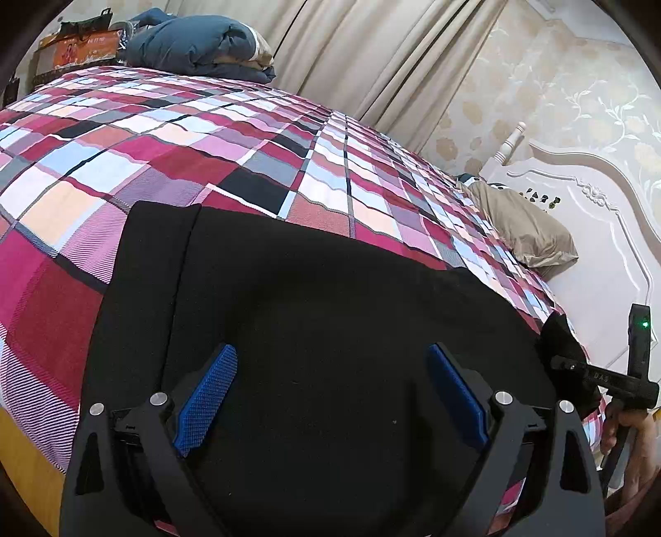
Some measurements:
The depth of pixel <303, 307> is 5.2 in.
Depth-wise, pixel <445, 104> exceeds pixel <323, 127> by 26.7 in.
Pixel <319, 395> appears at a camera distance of 4.1 in.
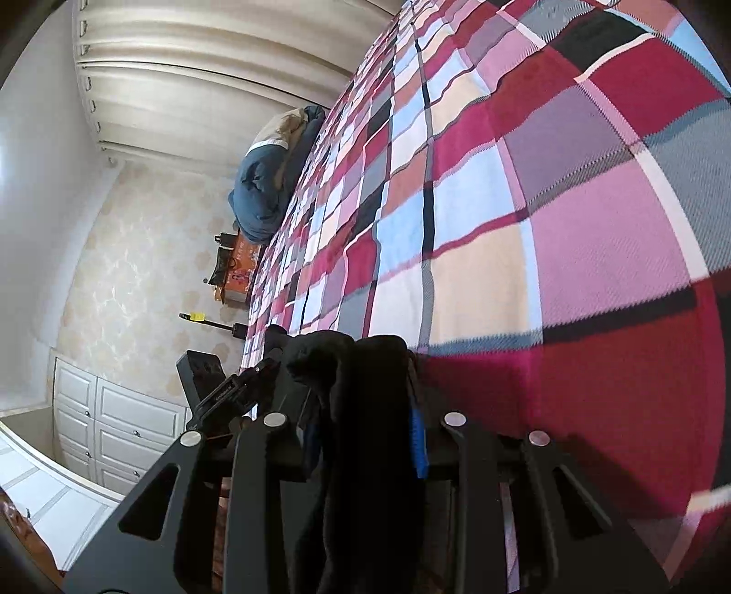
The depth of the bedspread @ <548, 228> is 4.0 in.
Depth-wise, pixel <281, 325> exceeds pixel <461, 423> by 18.7 in.
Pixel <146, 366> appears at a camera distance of 65.5 in.
